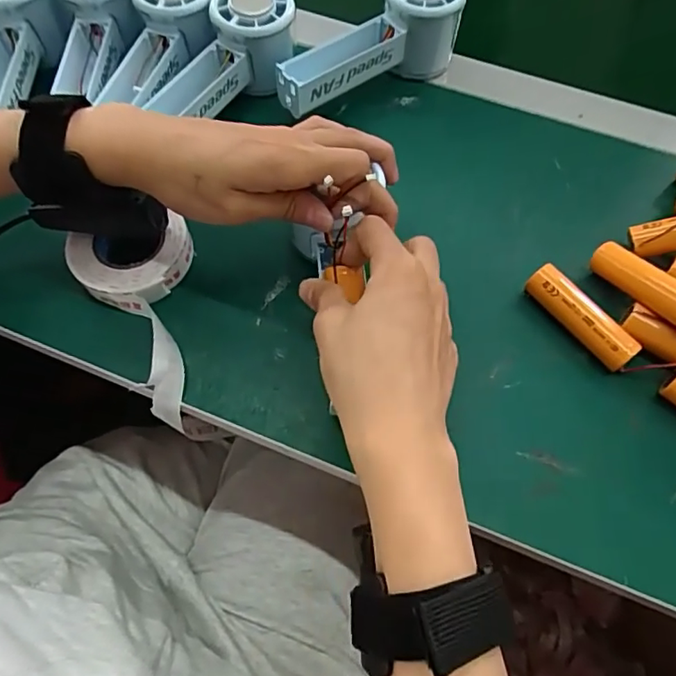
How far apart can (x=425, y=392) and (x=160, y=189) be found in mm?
161

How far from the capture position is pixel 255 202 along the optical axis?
0.268 m

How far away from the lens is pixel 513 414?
313 mm

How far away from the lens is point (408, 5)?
1.222ft

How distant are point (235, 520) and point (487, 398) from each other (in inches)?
9.72

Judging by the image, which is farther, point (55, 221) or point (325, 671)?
point (325, 671)

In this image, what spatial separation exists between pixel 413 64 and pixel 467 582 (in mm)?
356

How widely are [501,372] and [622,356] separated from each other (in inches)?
2.63

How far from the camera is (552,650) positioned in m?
0.769

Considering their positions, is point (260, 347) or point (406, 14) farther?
point (406, 14)

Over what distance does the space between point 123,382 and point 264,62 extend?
239 mm

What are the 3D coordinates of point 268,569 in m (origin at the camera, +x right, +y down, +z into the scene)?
(-0.053, 0.176, 0.434)

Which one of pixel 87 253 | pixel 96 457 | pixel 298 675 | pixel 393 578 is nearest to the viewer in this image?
pixel 393 578

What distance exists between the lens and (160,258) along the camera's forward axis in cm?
33.0

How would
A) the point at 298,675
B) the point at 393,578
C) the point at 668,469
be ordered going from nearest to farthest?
the point at 393,578 < the point at 668,469 < the point at 298,675

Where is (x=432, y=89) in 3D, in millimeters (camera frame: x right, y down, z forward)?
(72, -192, 415)

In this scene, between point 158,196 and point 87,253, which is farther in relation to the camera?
point 87,253

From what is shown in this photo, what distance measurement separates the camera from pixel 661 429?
1.015ft

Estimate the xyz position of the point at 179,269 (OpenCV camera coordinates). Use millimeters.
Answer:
(-97, -42, 337)

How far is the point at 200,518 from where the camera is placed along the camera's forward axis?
491mm

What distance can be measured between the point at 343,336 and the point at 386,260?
41mm

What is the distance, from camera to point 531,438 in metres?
0.307

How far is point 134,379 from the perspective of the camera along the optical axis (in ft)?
1.044
